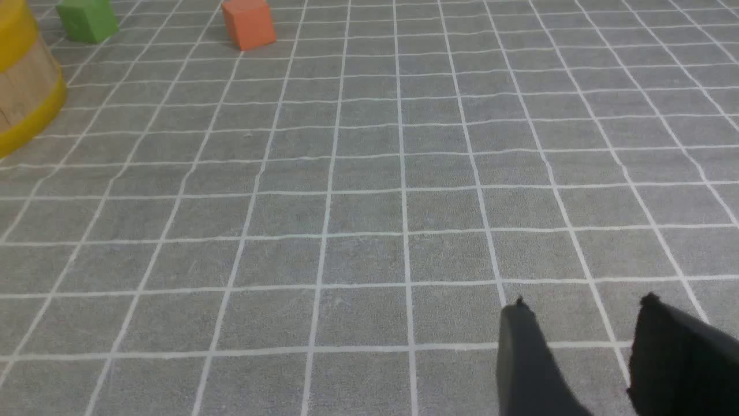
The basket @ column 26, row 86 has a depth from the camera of 38.7 centimeters.
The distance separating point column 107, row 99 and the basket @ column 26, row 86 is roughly 6.2 centimeters.
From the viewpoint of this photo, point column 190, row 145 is 38.3 centimeters away.
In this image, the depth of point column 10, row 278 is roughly 30.0 centimeters.
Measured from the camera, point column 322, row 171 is 34.9 centimeters away.
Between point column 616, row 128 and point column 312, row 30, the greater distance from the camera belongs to point column 312, row 30.
